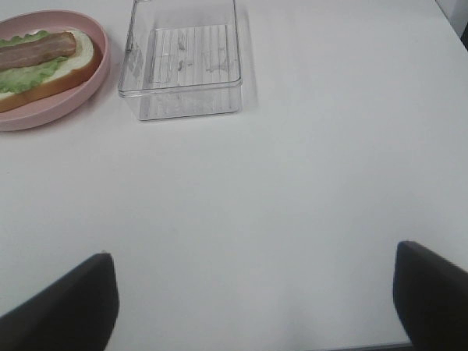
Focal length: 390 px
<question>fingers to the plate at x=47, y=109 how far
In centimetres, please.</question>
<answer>39.4</answer>
